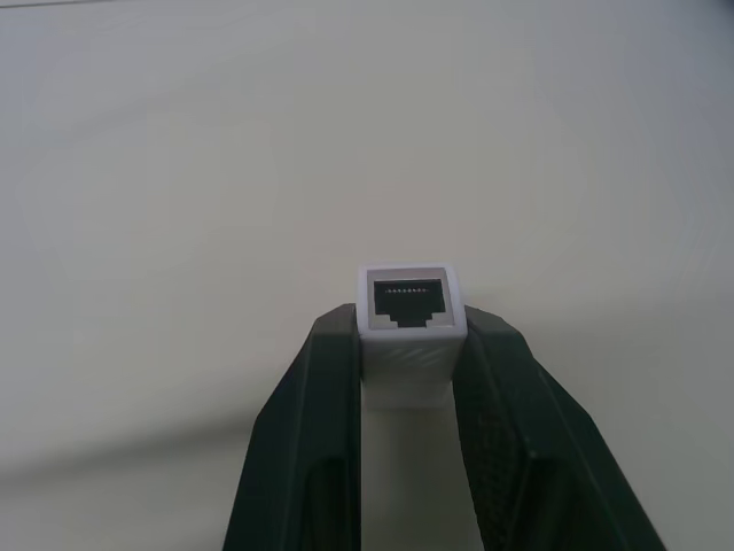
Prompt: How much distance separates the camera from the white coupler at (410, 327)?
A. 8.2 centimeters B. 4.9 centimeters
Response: A

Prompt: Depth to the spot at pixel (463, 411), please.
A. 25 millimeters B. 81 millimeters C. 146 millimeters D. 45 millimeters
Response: B

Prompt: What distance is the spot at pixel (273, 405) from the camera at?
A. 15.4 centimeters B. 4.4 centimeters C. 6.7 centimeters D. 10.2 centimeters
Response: C

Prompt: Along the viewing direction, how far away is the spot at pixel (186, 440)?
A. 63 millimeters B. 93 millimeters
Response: B

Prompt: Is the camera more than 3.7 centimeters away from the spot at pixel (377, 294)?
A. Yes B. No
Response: A

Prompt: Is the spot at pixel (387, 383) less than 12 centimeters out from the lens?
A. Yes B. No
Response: A

